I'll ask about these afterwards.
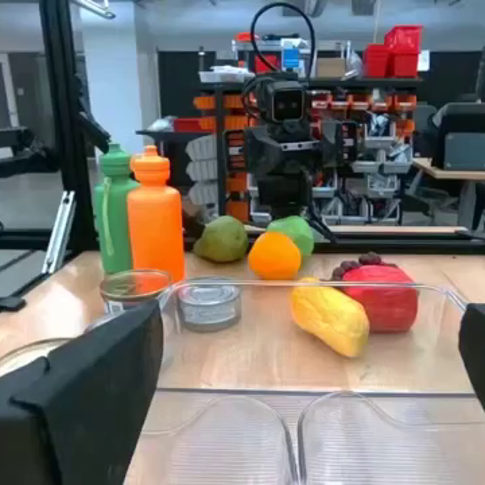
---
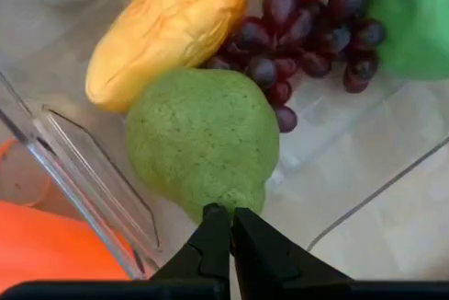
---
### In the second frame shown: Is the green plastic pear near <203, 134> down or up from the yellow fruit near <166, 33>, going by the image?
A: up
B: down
B

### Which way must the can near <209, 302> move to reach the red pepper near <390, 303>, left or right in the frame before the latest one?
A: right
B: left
A

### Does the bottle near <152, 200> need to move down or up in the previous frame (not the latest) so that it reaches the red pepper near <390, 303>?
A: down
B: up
A

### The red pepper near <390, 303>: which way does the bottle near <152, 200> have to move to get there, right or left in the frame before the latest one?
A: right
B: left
A

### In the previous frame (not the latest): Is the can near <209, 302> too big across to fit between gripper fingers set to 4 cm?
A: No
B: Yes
B

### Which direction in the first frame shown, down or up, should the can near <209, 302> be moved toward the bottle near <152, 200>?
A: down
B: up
B

